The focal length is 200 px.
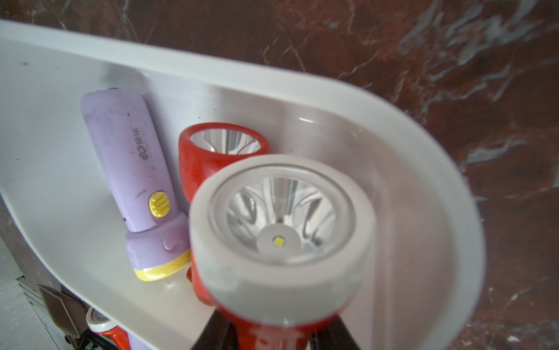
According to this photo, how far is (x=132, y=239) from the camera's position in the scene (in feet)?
0.448

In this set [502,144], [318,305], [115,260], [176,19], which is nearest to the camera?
[318,305]

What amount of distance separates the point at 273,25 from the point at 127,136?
0.345 ft

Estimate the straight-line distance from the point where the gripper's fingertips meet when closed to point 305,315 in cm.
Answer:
3.7

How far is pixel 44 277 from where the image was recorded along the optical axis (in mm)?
402

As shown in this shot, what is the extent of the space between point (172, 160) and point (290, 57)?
0.110 meters

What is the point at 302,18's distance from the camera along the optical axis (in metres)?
0.095

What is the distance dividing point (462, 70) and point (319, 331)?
110 millimetres

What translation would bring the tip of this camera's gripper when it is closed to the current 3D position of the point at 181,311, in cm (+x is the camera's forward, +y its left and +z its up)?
(5.4, 6.9, -4.5)

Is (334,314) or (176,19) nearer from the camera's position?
(334,314)

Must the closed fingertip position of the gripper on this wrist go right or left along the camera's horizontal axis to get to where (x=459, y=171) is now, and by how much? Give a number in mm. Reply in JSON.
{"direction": "right", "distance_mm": 89}

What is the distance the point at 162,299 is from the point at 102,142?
11.6cm

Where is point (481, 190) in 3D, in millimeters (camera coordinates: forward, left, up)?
(93, -99, -7)

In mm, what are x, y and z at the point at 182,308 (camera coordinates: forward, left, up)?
(151, 69, -95)

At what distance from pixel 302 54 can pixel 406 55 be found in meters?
0.047

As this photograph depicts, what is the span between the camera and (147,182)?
131mm

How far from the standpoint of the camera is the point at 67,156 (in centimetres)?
15.4

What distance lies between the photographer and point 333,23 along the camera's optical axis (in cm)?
9.2

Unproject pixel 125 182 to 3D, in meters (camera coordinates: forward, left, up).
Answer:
(0.127, 0.094, -0.004)

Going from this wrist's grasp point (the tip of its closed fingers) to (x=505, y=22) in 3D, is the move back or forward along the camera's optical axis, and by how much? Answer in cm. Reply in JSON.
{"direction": "back", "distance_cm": 2.2}

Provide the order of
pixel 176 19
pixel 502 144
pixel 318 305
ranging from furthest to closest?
pixel 176 19 > pixel 502 144 > pixel 318 305

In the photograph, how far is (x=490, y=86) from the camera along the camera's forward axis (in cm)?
8.0

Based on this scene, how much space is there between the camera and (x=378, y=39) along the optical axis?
0.289 feet

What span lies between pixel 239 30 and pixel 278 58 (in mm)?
26

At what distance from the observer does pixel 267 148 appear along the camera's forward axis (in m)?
0.110

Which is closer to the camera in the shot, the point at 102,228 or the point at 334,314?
the point at 334,314

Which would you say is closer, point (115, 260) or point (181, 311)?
point (181, 311)
